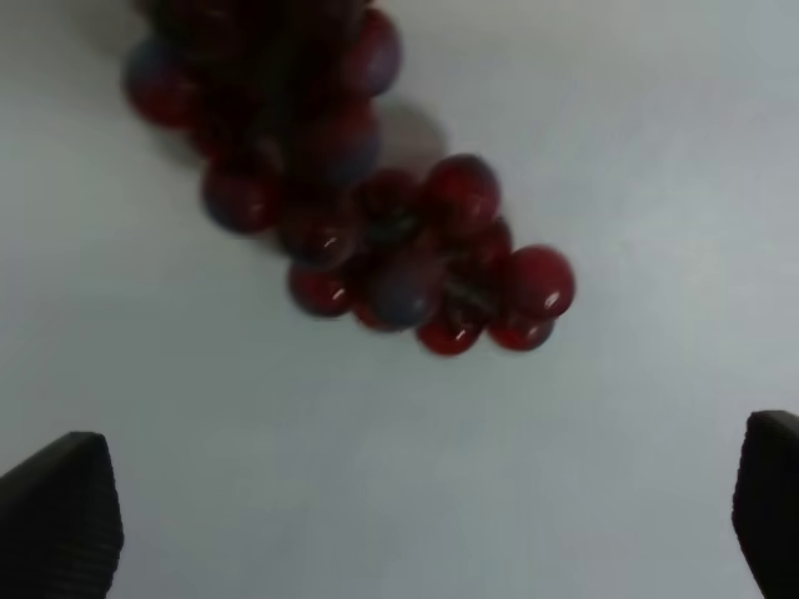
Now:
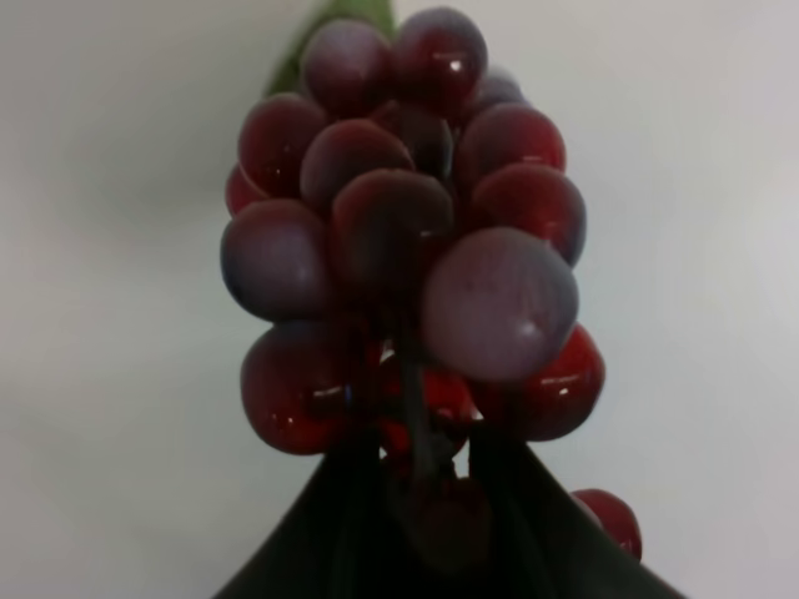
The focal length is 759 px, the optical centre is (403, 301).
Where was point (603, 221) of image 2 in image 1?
[625, 287]
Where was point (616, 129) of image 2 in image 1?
[683, 162]
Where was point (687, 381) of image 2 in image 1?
[660, 509]
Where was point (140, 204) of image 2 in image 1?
out of view
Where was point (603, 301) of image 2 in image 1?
[590, 393]
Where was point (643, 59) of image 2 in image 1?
[753, 70]
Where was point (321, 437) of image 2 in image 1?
on the gripper
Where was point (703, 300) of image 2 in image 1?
[714, 414]
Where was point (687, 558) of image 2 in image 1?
out of view
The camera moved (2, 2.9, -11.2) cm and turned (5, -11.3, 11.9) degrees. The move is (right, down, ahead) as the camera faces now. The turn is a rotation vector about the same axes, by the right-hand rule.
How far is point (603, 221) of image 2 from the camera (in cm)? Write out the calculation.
Same point in image 1: (625, 287)
Lens distortion: small
With the camera's turn undone = (625, 287) rotated by (-5, 11.3, -11.9) degrees = (797, 289)
Parallax in x = 797 - 603 = 194 px
Pixels from centre = 797 - 403 = 394 px
Depth = (focal length * move right - pixels from centre * move ahead) / parallax = (759 * 2 - 394 * (-11.2)) / 194 = (1518 - (-4412.8)) / 194 = 5930.8 / 194 = 30.6 cm
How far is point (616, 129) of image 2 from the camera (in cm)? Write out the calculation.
Same point in image 1: (683, 162)
Lens distortion: small
With the camera's turn undone = (683, 162) rotated by (-5, 11.3, -11.9) degrees = (829, 144)
Parallax in x = 829 - 616 = 213 px
Pixels from centre = 829 - 403 = 426 px
Depth = (focal length * move right - pixels from centre * move ahead) / parallax = (759 * 2 - 426 * (-11.2)) / 213 = (1518 - (-4771.2)) / 213 = 6289.2 / 213 = 29.5 cm
